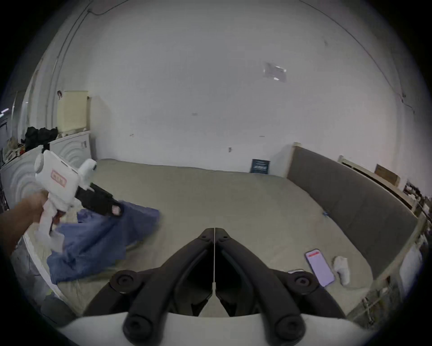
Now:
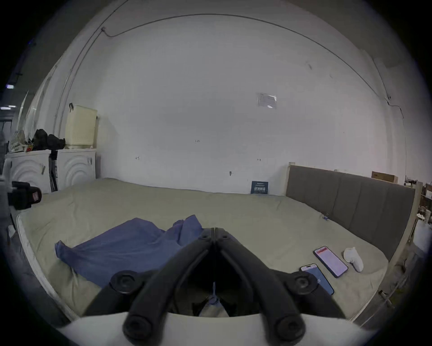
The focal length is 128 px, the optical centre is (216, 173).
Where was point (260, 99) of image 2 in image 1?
[267, 70]
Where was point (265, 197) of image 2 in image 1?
[266, 178]
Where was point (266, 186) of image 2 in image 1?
[268, 165]
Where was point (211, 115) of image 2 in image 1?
[210, 86]
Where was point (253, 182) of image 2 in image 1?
[254, 160]
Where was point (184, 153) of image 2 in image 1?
[181, 128]
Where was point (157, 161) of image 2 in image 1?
[152, 138]
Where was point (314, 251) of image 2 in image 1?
[306, 253]
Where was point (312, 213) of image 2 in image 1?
[312, 206]
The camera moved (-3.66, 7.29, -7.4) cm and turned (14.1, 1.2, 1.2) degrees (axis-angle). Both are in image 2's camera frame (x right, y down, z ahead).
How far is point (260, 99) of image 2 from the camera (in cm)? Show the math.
In image 1: (267, 70)
Lens distortion: too large to triangulate
Estimated depth ≈ 113.2 cm
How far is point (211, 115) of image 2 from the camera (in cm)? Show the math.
In image 1: (210, 86)
Lens distortion: too large to triangulate
Estimated depth ≈ 114.5 cm
